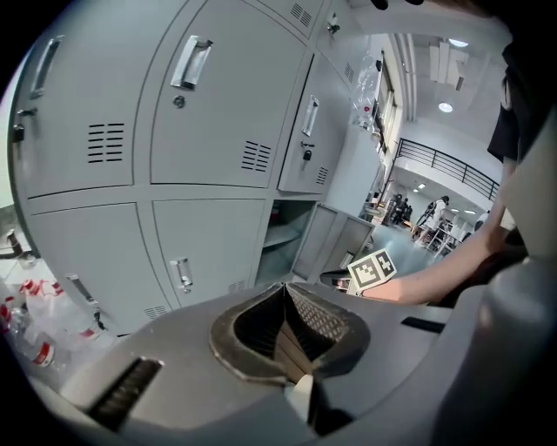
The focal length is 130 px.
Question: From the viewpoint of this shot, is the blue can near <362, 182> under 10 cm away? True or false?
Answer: not found

Question: What is the distance between the camera and the handle near <180, 273> in cm? Roughly is fine.
Answer: 28

Question: the surface at <271, 153> further than 10 cm from cam
True or false?
Answer: true

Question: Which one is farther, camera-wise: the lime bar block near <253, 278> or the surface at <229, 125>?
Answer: lime bar block not found

Question: What's the depth to the surface at <325, 315> in cm? Roughly is fine.
Answer: 6

